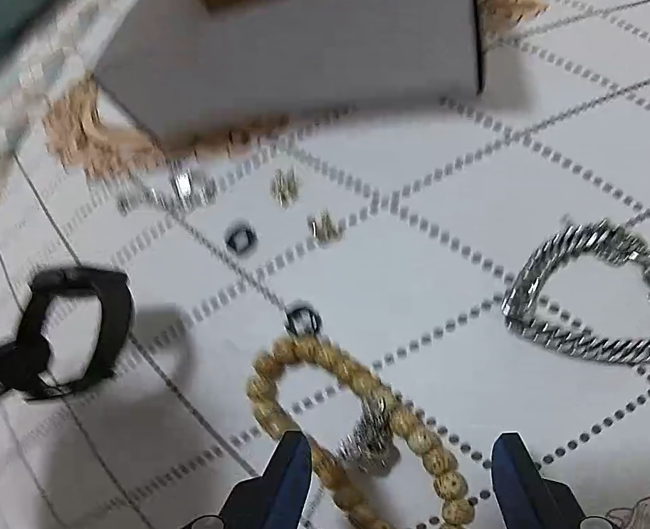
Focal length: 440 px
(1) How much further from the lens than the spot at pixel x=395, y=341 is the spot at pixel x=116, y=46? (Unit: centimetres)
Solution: 4.2 centimeters
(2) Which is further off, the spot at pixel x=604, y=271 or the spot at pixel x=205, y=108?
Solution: the spot at pixel x=205, y=108
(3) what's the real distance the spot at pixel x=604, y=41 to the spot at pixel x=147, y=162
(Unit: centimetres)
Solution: 25.8 centimeters
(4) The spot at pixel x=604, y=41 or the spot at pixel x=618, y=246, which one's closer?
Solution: the spot at pixel x=618, y=246
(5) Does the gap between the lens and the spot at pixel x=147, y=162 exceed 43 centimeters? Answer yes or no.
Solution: no
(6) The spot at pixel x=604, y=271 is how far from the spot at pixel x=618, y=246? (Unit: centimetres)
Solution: 1.3 centimeters
